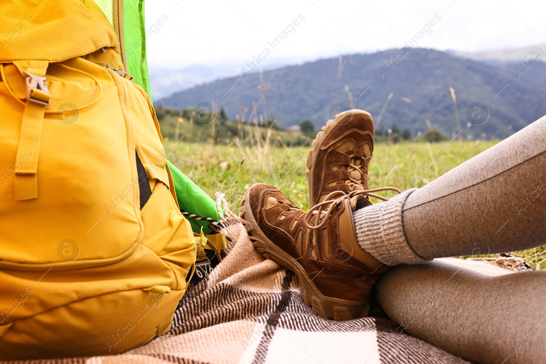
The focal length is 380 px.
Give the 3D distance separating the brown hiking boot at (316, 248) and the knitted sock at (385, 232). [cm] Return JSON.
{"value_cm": 14.7}

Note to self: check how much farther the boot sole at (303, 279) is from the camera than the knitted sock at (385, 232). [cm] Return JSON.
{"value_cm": 13.2}

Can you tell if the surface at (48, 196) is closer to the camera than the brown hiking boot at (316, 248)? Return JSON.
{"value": true}

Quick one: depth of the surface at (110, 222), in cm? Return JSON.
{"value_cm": 43.2}

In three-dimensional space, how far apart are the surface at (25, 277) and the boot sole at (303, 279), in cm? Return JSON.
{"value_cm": 43.0}

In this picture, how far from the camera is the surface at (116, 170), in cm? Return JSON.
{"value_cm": 45.1}

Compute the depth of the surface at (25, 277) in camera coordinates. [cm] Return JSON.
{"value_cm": 40.2}

